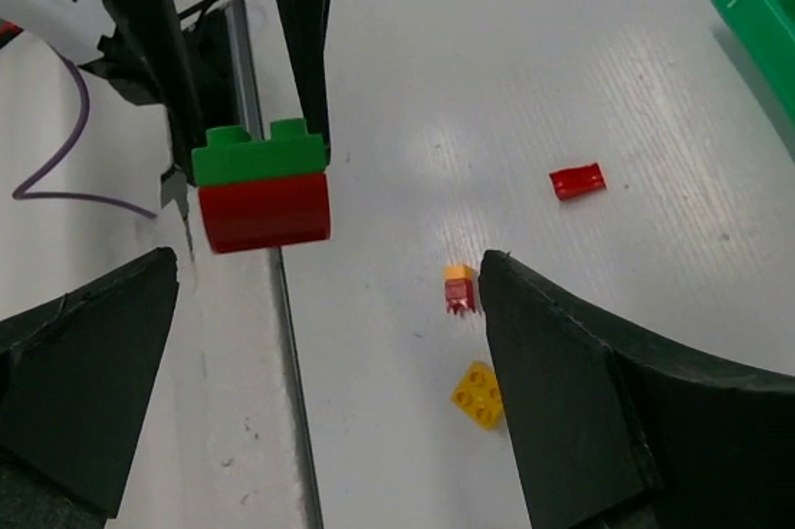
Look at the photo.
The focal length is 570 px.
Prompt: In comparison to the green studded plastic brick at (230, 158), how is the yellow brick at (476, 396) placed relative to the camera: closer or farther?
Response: farther

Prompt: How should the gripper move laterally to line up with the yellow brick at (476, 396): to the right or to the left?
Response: right

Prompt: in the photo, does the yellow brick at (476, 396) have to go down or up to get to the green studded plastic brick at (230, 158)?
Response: up

